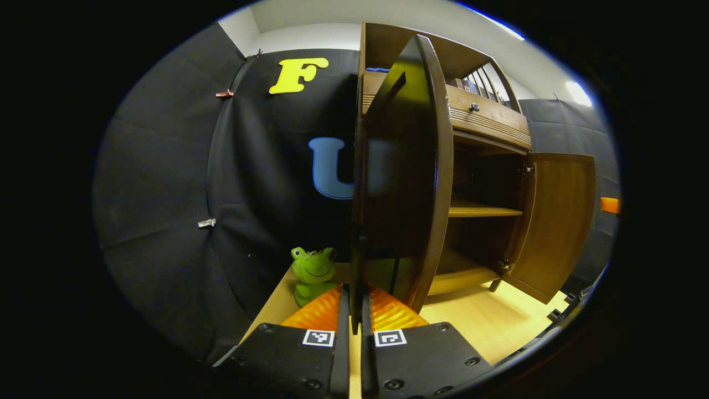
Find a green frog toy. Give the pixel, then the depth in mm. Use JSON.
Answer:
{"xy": [313, 274], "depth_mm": 475}

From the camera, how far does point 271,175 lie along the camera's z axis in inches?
28.73

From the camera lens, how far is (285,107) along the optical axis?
67.8 cm

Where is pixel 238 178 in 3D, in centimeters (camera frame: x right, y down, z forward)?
(-54.3, -13.0, 69.8)

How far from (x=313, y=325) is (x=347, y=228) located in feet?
2.45

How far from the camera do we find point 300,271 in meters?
0.47

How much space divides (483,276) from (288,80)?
130.5 cm

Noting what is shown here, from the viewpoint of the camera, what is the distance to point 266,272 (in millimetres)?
805

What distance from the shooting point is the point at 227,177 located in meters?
0.67

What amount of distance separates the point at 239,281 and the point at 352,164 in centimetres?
93.5

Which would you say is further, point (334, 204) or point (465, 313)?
point (334, 204)

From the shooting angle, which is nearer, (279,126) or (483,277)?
(483,277)

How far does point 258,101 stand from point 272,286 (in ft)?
3.66

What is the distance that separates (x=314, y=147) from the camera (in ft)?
2.40

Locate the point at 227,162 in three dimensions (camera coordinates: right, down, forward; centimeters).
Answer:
(-59.7, -21.6, 65.9)

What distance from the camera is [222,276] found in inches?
26.15

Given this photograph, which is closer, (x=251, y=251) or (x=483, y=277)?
(x=483, y=277)

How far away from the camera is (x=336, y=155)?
74.7cm
